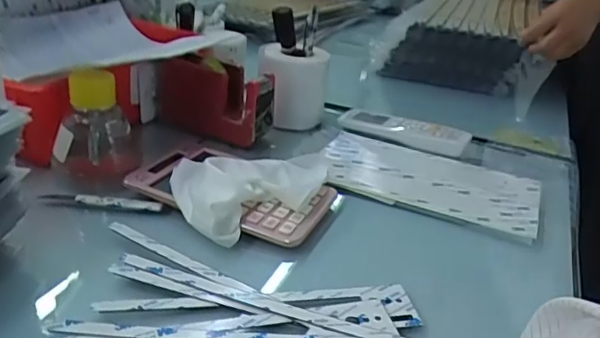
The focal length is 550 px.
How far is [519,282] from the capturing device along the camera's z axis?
0.869 m

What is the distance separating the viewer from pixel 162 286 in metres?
0.397

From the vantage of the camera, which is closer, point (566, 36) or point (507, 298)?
point (566, 36)

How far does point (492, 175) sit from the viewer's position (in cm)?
60.8

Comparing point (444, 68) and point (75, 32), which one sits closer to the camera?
point (75, 32)

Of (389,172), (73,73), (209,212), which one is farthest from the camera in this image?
(389,172)

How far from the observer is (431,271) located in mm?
848

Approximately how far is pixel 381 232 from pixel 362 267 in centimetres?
8.8

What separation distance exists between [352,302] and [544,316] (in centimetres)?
12.8

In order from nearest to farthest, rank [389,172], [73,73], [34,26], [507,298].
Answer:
1. [73,73]
2. [389,172]
3. [34,26]
4. [507,298]

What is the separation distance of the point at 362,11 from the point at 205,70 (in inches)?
37.97

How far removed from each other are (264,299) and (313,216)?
0.109 meters

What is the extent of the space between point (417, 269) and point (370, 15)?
0.866 m

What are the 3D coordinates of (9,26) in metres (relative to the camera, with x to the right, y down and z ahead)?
(-0.354, -0.173, 0.669)

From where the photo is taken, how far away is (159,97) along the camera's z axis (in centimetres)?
66.2

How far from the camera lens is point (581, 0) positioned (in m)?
0.757

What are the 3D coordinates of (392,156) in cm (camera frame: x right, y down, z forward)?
(10.7, -1.4, 63.7)

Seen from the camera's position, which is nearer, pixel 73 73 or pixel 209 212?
pixel 209 212

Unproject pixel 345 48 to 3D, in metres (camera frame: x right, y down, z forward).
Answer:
(0.136, -0.358, 1.623)

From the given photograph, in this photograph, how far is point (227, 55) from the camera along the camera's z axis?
2.478 feet

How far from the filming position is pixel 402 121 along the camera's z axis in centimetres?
67.2

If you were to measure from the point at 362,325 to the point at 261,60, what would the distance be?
413 mm

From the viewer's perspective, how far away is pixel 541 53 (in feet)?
2.691
